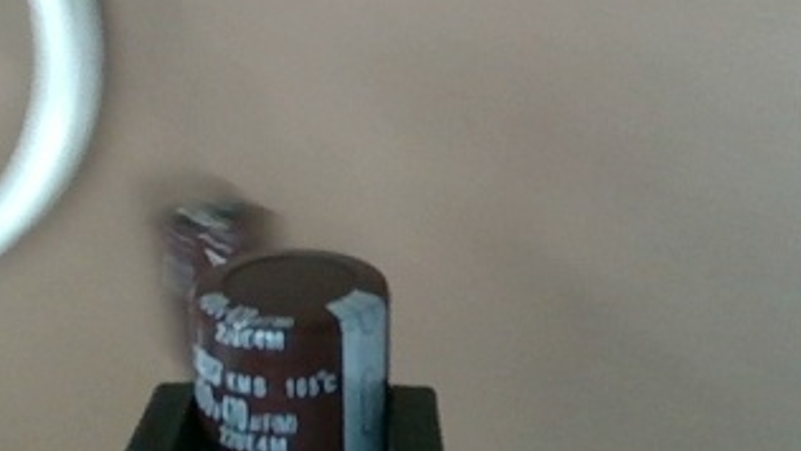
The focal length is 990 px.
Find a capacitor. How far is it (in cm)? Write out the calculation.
Location: (287, 421)
Edge pixels: (198, 424), (386, 424)
Size in the image = 386 - 198 = 188 px
Actual size ~ 2.8 cm
Depth = focal length * actual size / size in the image = 990 * 2.8 / 188 = 14.7 cm
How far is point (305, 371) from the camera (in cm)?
13.9
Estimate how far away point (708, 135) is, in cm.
29.9
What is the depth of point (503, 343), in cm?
31.9
